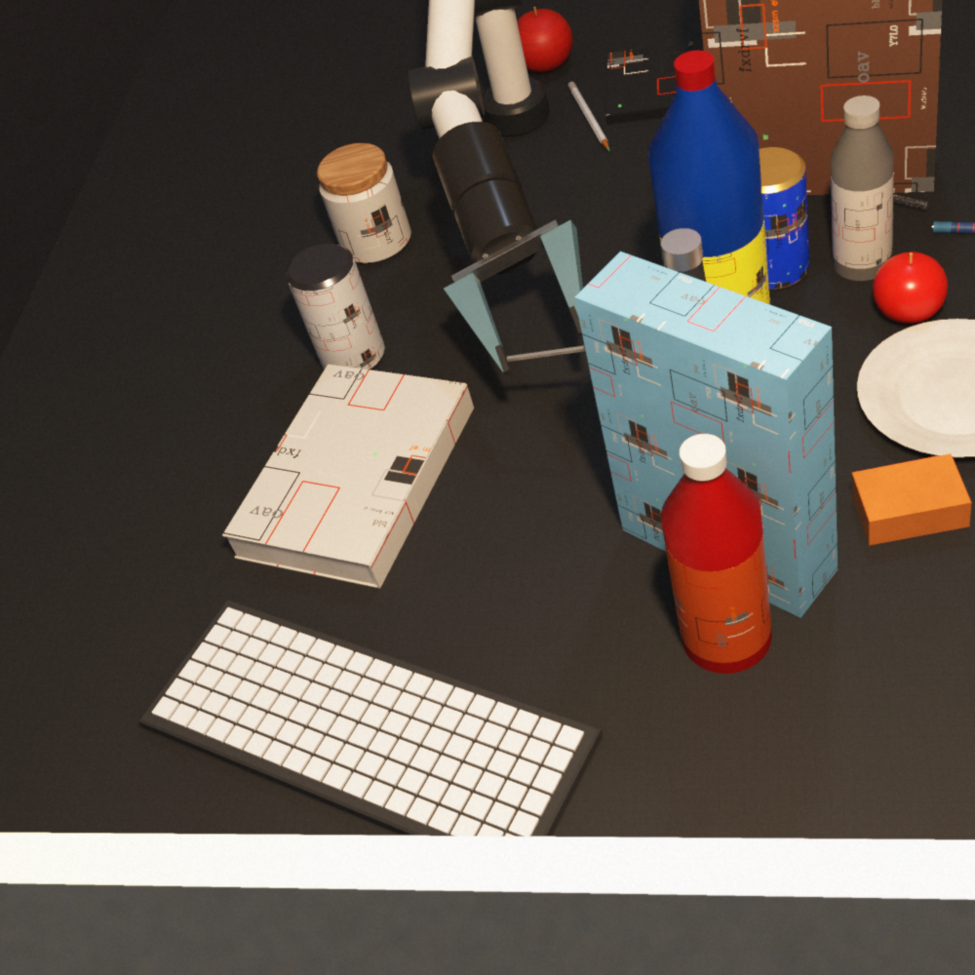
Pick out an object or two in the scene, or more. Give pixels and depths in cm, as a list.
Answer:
- bottle [862,193]: 123.0 cm
- book [351,474]: 122.9 cm

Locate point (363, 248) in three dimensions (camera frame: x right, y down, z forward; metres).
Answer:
(-0.131, -0.253, 1.454)

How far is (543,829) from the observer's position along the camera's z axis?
98.3 centimetres

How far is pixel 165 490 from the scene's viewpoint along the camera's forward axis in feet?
4.30

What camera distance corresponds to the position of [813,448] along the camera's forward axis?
3.143 feet

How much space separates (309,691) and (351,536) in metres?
0.15

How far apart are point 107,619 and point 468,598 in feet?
1.07

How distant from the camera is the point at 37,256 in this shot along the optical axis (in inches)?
106.39

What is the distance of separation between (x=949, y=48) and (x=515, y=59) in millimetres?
478

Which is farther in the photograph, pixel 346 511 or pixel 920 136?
pixel 920 136

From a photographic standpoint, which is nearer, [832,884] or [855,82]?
[832,884]

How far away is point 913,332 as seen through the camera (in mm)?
1226

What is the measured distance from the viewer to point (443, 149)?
1274 millimetres

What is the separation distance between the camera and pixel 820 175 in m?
1.38

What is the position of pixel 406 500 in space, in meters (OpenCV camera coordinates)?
(-0.071, 0.011, 1.198)

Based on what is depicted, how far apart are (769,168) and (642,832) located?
61.5 cm

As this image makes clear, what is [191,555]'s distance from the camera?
1.25m

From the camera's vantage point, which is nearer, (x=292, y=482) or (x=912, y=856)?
(x=912, y=856)
